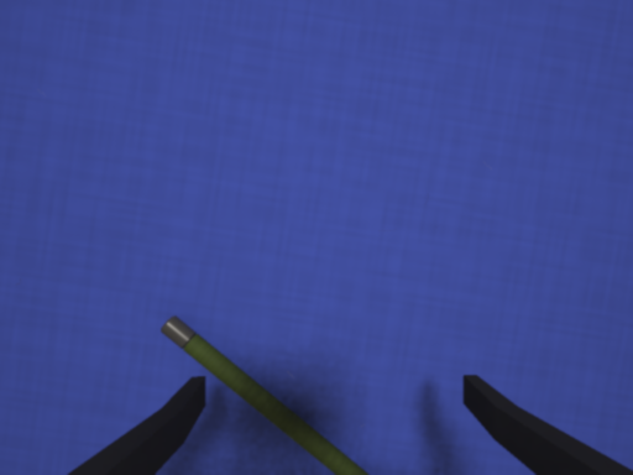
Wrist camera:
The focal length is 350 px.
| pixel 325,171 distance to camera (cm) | 17.1 |
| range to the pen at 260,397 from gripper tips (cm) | 5.0 |
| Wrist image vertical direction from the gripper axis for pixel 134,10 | up |
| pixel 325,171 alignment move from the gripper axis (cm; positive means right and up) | (-0.2, +9.0) |
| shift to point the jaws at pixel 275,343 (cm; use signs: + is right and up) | (-2.7, +0.4) |
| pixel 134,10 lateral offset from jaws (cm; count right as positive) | -9.5 |
